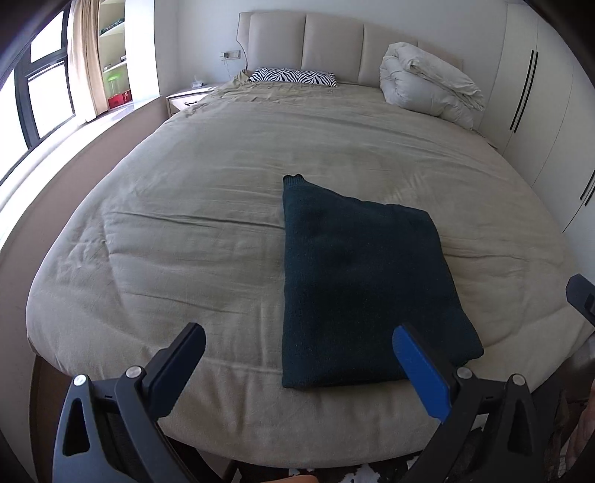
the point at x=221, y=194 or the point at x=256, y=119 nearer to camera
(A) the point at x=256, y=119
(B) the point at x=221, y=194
(B)

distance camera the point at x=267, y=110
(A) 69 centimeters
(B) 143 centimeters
(A)

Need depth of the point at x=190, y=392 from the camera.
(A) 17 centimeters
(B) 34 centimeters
(A)

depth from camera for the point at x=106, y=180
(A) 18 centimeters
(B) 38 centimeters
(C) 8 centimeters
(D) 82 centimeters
(B)

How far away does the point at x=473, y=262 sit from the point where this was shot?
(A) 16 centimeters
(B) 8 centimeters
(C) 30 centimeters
(C)

